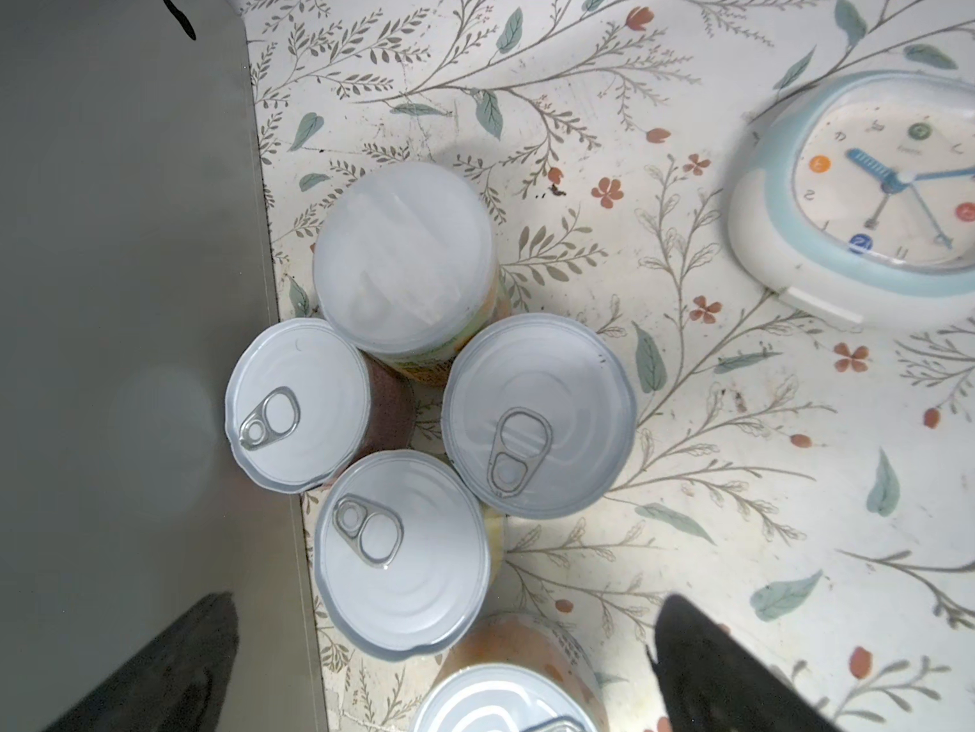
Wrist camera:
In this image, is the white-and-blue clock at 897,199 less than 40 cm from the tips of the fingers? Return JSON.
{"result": true}

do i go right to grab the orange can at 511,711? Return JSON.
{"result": true}

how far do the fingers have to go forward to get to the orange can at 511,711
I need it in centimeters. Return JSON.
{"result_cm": 2.3}

